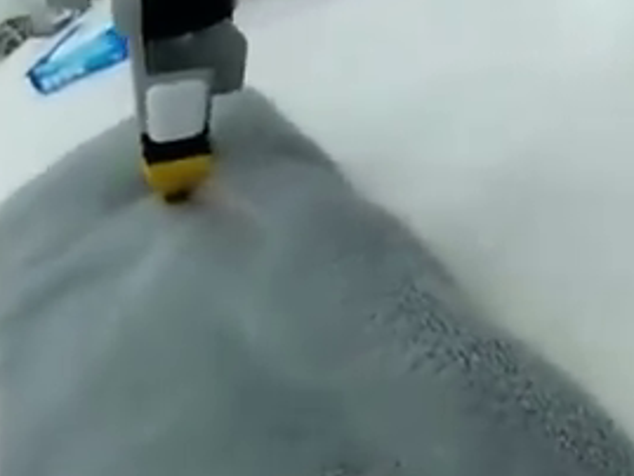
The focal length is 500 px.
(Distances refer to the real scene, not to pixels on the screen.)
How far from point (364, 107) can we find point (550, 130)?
0.093 m

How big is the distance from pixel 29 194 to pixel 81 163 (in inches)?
1.88

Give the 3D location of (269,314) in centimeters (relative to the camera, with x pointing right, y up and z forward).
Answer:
(-1.6, -2.5, 16.4)

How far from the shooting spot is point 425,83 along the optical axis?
25.2cm

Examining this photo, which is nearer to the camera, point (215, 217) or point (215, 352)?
point (215, 352)

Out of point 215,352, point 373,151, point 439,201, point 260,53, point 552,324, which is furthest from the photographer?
point 260,53

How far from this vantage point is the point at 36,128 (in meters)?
0.418

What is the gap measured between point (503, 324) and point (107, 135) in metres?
0.275

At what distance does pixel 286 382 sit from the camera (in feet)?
0.478

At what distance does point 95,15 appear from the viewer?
1.710ft

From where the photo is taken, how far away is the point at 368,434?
127 mm

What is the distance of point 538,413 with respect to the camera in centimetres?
11.9

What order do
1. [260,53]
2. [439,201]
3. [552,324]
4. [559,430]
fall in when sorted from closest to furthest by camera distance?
[559,430], [552,324], [439,201], [260,53]

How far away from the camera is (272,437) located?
134mm

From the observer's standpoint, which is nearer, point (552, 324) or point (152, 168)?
point (552, 324)

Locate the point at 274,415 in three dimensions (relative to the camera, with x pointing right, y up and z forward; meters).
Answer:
(-0.013, -0.051, 0.139)

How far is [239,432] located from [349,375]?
37mm

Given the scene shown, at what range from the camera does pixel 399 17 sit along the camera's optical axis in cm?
32.4

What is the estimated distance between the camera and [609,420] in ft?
0.365

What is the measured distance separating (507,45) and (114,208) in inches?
9.13

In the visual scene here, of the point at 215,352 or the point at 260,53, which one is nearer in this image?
the point at 215,352

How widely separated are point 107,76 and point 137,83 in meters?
0.337

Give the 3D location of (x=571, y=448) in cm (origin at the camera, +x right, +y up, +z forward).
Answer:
(6.6, -5.3, 10.9)
